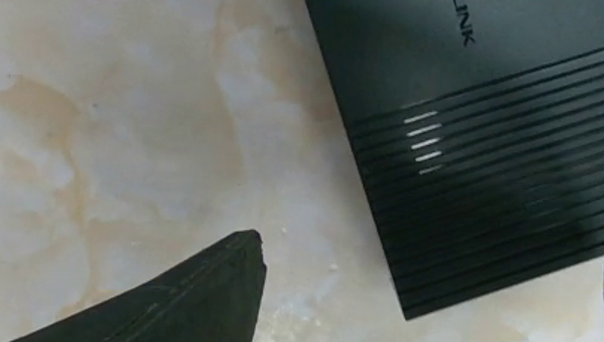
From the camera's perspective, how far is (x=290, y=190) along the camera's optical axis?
0.176 m

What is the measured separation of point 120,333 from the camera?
3.78 inches

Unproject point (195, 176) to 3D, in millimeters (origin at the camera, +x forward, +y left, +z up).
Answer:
(175, 27, -2)

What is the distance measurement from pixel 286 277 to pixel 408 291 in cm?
4.2

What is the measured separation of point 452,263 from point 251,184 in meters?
0.057

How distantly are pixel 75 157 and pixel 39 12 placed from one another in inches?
1.40

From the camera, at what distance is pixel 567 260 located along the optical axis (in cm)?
14.8

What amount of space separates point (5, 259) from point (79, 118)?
0.043m

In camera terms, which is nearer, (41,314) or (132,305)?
(132,305)

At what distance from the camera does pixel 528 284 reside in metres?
0.182

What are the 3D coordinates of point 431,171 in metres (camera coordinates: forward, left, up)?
(0.145, -0.030, 0.000)

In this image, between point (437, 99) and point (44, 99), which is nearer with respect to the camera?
point (437, 99)

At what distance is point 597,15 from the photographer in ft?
0.438

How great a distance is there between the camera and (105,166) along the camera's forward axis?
0.576ft

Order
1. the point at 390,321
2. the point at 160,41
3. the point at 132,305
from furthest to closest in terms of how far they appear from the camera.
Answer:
the point at 390,321 > the point at 160,41 > the point at 132,305

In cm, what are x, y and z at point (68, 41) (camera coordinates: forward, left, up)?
(16.7, 5.4, 3.1)

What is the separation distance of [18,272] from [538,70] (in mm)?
142

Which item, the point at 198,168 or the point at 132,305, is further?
the point at 198,168

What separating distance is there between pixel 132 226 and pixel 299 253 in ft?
0.144

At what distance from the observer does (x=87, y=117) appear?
172mm

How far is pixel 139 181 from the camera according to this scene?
0.176 m

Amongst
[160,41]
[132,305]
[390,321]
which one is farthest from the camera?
[390,321]

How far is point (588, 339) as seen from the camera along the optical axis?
0.187m
